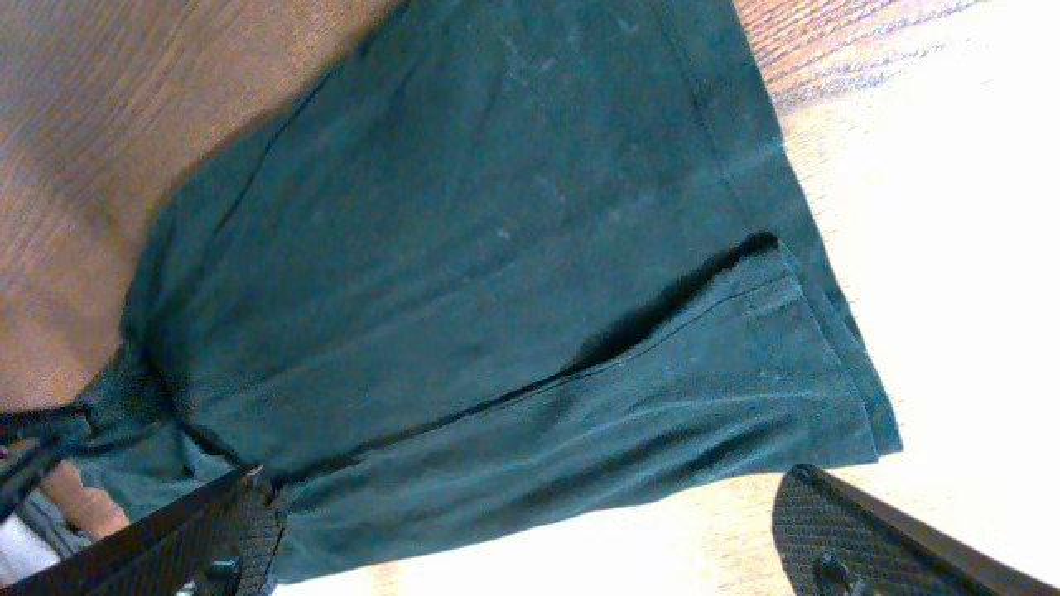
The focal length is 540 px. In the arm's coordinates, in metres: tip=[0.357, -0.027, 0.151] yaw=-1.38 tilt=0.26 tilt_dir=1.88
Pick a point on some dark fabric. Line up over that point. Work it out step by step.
Dark fabric: at (487, 312)
Where the gripper would land: (622, 221)
Offset right in the picture: about -0.063 m
Offset up in the picture: about -0.053 m
Picture right, in the arm's axes = (cos(yaw), sin(yaw)) = (cos(-1.38), sin(-1.38)) = (0.190, -0.982)
Picture up, in the arm's axes = (-sin(yaw), cos(yaw)) = (0.982, 0.190)
Move = offset right * picture right + offset up * picture up = -0.063 * (0.190, -0.982) + (-0.053) * (0.982, 0.190) = (-0.064, 0.052) m
Goal = tip + move = (0.357, -0.027) + (-0.064, 0.052) = (0.293, 0.025) m
Length of the move = sqrt((-0.064)^2 + 0.052^2) = 0.082 m
Lined up before the move (within 0.02 m)? 0.082 >= 0.02, so no
